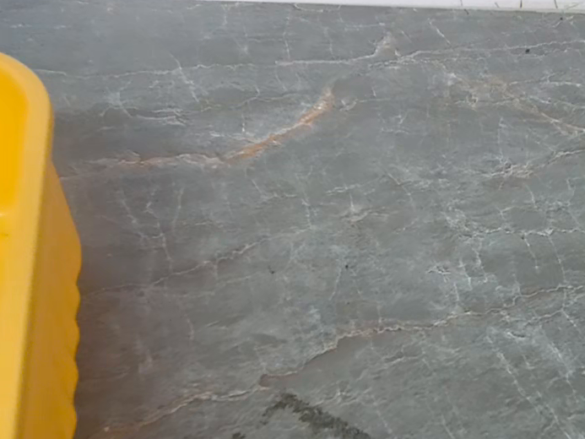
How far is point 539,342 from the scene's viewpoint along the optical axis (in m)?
0.199

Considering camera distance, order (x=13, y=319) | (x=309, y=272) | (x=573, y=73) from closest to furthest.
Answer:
(x=13, y=319), (x=309, y=272), (x=573, y=73)

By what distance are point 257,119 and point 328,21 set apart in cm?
10.6

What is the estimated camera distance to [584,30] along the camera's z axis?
1.190 ft

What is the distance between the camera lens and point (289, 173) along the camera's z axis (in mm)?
277

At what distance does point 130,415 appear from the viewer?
19.6 centimetres

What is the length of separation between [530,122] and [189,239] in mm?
185

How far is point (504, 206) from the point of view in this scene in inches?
9.95

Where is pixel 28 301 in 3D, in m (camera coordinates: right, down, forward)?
(-0.056, 0.018, 0.146)

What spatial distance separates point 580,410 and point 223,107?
224 millimetres

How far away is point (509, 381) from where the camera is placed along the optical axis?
189mm

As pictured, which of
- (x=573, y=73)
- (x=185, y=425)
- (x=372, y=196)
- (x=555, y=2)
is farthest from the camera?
(x=555, y=2)

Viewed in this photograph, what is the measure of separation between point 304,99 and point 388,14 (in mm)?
107

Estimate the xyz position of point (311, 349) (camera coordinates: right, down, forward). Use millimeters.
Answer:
(8, 44, 207)

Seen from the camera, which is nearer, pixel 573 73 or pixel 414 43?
pixel 573 73

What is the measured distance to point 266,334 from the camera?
214 millimetres

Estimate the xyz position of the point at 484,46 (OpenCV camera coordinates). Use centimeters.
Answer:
(12.3, -10.2, 35.2)

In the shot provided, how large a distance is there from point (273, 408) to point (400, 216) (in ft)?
0.334

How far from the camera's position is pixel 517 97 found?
0.314 m

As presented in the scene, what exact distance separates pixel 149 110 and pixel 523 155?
0.190 metres

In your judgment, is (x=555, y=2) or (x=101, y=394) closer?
(x=101, y=394)

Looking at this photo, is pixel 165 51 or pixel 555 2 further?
pixel 555 2

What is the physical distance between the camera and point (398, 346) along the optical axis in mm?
204
